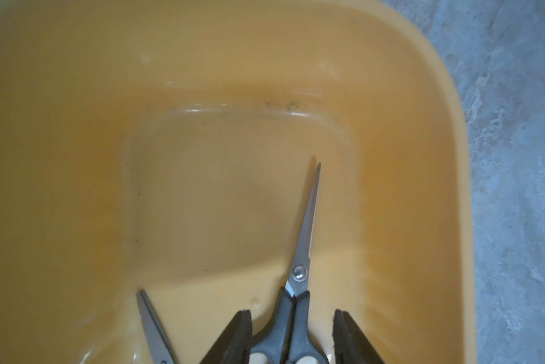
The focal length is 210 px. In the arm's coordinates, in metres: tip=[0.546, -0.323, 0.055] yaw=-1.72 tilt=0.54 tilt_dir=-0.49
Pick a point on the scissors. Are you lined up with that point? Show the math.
Scissors: pixel (282, 341)
Spot straight below the gripper: (288, 290)
Offset right in the picture ≈ -0.003 m
Offset up in the picture ≈ -0.027 m
Picture right, in the arm's axes = (cos(yaw), sin(yaw)) = (cos(-1.72), sin(-1.72)) = (-0.149, -0.989)
Picture up, in the arm's axes = (-sin(yaw), cos(yaw)) = (0.989, -0.149)
Move = offset right · picture right + offset up · picture up = -0.003 · (-0.149, -0.989) + (-0.027) · (0.989, -0.149) = (-0.026, 0.007) m
New position = tip + move = (0.546, -0.323) + (-0.026, 0.007) = (0.520, -0.316) m
Length of the move = √((-0.026)² + 0.007²) = 0.027 m
Lined up (within 0.02 m)? 0.027 ≥ 0.02, so no
